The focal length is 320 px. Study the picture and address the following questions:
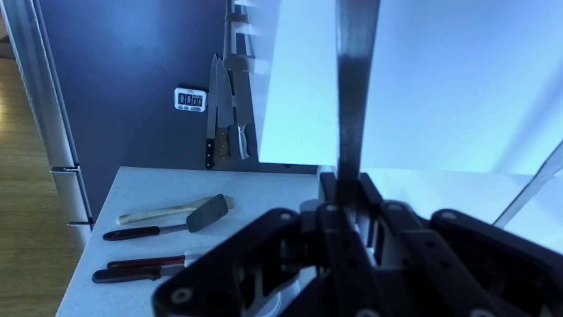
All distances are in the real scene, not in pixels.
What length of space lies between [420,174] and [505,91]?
12.78 inches

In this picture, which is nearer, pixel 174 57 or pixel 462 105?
pixel 462 105

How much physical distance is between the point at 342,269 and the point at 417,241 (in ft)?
0.092

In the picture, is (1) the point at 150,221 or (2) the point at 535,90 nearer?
(2) the point at 535,90

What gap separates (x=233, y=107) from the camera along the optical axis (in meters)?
0.944

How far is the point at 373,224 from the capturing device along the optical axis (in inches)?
5.25

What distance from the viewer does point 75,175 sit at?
3.535 feet

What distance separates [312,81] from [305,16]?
0.153 feet

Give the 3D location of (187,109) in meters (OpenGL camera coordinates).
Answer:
(-0.278, 0.144, -0.922)

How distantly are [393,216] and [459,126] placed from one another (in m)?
0.213

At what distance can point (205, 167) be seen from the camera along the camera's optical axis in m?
1.061

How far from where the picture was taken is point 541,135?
1.014ft

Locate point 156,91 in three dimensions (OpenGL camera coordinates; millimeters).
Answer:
(-358, 191, -906)

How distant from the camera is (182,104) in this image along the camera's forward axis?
35.88 inches

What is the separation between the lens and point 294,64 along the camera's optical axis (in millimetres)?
233

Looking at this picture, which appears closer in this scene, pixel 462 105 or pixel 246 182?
pixel 462 105

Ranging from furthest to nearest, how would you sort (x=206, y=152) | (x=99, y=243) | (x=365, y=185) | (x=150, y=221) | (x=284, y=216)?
1. (x=206, y=152)
2. (x=150, y=221)
3. (x=99, y=243)
4. (x=365, y=185)
5. (x=284, y=216)

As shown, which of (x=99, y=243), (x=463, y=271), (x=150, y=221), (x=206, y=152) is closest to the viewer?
(x=463, y=271)

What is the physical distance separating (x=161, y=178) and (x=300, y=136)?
83.6cm

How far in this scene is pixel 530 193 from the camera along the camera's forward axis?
0.262m

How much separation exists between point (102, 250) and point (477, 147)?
795 millimetres

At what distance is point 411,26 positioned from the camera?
0.762ft

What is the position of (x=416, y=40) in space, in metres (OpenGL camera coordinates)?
(0.098, 0.088, -0.239)
